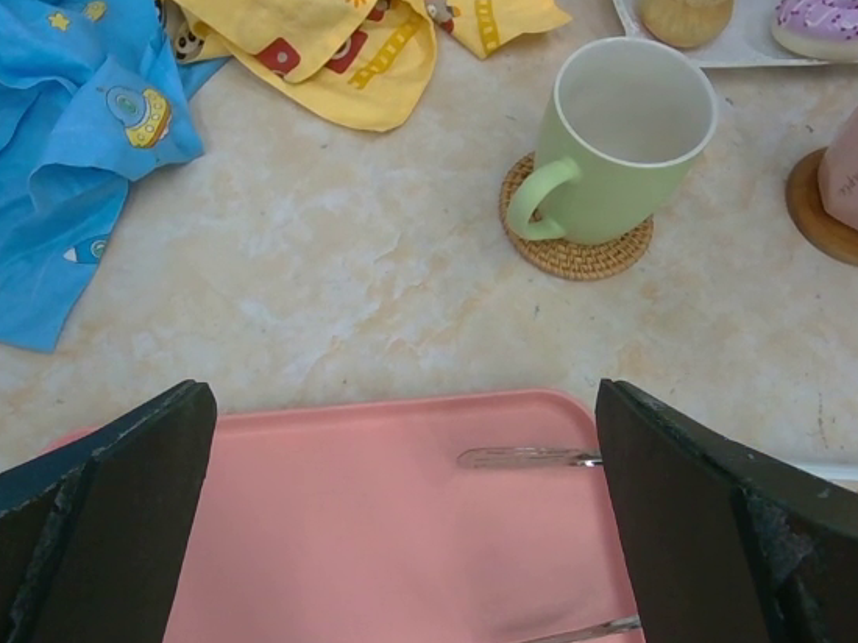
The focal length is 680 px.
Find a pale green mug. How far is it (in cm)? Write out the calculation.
Position in the image: (632, 106)
Edge pixels: (584, 242), (657, 43)
Span in pixels = √((657 − 584)² + (242 − 43)²) = 212 px
True span ≈ 11.1 cm
Depth = focal length × true span ÷ span in pixels = 680 × 11.1 ÷ 212 = 35.6 cm
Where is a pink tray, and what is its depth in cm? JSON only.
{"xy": [379, 561], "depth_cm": 34.3}
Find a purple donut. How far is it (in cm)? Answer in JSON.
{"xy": [826, 13], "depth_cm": 44.4}
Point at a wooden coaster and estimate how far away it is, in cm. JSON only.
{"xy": [568, 259], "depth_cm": 41.3}
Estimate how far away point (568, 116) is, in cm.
37.9
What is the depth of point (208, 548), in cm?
34.3
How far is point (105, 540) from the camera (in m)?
0.10
